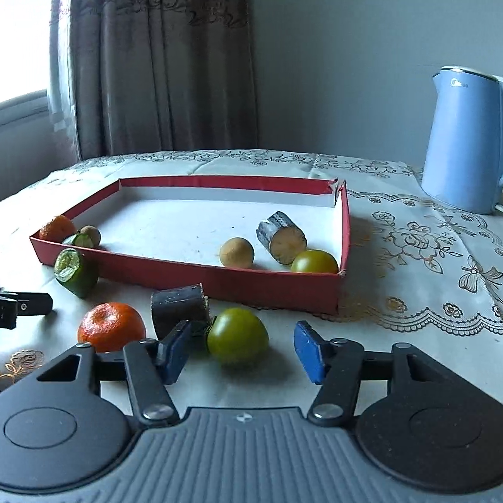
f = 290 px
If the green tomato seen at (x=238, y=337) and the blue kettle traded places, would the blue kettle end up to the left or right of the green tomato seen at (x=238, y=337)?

left

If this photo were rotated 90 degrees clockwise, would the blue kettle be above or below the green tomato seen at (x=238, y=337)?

below

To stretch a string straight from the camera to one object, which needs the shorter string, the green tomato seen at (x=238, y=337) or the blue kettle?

the green tomato

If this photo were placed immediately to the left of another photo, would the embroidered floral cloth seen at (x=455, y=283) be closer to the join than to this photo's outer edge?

yes

